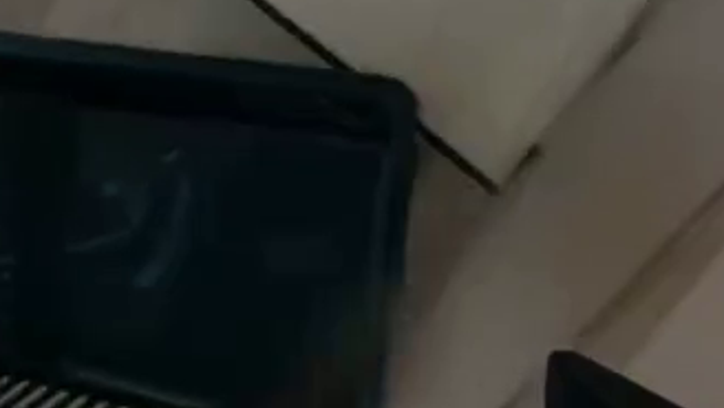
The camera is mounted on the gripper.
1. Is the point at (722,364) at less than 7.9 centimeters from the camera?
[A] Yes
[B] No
[B]
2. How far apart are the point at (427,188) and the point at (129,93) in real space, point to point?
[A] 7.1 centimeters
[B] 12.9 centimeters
[A]
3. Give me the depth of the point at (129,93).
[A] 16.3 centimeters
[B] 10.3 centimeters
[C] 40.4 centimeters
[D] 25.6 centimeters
[A]
